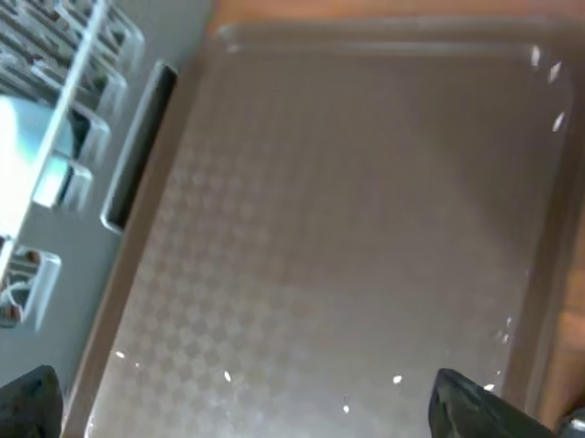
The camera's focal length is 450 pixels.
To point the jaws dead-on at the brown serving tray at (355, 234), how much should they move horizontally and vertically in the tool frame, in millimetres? The in-plane displacement from the gripper axis to the brown serving tray at (355, 234) amounts to 76 millimetres to the right and 47 millimetres down.
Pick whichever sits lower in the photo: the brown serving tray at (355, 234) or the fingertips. The fingertips are lower in the photo.
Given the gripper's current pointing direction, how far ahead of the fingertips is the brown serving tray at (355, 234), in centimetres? The brown serving tray at (355, 234) is 20.4 centimetres ahead.
